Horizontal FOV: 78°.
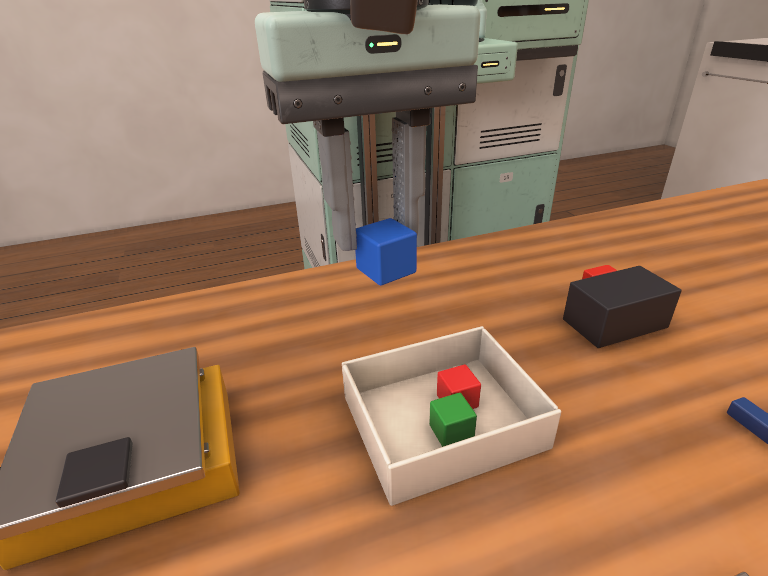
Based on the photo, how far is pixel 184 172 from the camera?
8.900ft

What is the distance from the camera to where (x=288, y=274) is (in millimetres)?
669

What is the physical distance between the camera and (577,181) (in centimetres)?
319.5

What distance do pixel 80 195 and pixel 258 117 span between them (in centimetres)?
105.1

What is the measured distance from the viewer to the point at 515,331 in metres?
0.543

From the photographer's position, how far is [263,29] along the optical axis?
0.742 ft

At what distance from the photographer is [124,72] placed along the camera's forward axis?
93.95 inches

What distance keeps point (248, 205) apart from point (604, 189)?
88.81 inches

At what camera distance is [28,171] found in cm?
245.0

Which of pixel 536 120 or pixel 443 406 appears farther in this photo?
pixel 536 120

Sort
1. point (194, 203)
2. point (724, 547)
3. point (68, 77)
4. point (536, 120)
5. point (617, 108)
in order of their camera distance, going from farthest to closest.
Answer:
1. point (617, 108)
2. point (194, 203)
3. point (68, 77)
4. point (536, 120)
5. point (724, 547)

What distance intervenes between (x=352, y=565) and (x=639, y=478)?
233 mm

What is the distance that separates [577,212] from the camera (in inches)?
108.57

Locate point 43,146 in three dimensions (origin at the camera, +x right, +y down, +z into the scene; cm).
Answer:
(-172.9, -71.9, 242.0)

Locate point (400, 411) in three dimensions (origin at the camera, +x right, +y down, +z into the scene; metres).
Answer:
(0.015, 0.113, 0.437)

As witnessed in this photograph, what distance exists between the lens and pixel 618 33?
10.633 ft

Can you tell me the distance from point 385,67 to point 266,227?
2554 mm

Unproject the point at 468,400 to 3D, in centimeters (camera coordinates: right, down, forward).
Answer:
(7.6, 10.1, 42.7)

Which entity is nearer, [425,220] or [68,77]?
[425,220]

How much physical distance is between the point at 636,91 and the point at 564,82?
10.247ft

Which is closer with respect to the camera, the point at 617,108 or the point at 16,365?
the point at 16,365

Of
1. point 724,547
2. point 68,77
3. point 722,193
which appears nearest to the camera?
point 724,547

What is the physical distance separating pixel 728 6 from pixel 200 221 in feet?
12.270
